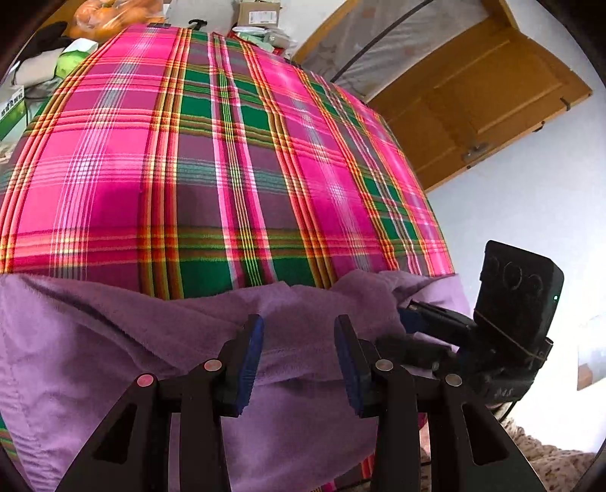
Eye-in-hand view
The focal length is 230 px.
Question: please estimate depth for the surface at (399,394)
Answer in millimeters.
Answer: 62 millimeters.

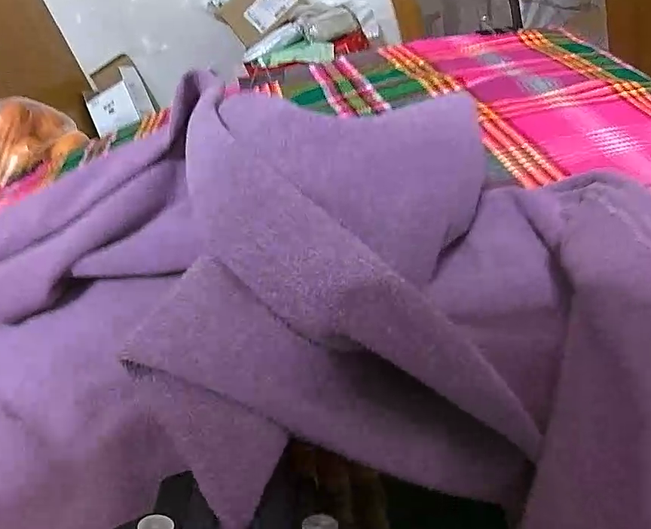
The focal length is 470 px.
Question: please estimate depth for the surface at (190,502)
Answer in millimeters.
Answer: 82 millimeters.

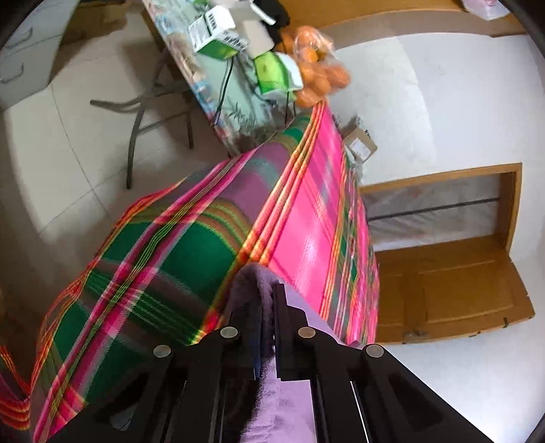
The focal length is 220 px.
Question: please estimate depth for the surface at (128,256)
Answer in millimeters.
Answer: 112 millimeters.

